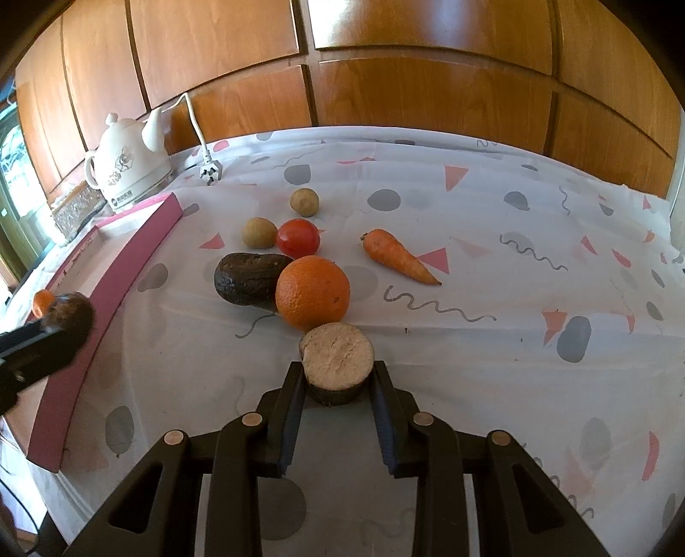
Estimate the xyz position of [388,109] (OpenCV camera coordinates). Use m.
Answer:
(0.079, -0.281, 0.315)

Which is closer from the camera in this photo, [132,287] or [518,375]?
[518,375]

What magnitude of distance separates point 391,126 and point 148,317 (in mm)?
395

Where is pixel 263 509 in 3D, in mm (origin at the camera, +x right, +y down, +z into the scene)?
(-30, 87, 80)

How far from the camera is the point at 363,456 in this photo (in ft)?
0.313

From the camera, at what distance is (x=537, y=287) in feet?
0.481

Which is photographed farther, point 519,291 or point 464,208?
point 464,208

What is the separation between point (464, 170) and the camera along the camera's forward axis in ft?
0.707

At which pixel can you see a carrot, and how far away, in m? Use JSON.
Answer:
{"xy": [398, 256], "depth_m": 0.163}

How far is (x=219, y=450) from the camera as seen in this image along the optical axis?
0.061m

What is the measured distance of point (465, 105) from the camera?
0.273 m

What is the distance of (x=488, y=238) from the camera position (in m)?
0.184

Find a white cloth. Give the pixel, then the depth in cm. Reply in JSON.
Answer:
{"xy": [471, 266], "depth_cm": 16.6}

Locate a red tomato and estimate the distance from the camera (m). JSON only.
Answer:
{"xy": [299, 237], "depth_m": 0.172}

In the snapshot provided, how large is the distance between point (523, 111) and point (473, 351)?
1.277 ft

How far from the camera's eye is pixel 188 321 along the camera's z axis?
0.502ft

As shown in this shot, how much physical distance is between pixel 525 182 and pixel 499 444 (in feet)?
0.861

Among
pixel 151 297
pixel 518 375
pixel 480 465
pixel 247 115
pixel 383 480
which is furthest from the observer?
pixel 247 115

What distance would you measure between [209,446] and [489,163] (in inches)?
15.36

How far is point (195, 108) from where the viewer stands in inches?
13.93

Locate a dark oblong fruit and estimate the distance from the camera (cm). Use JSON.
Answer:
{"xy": [251, 277], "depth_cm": 14.2}
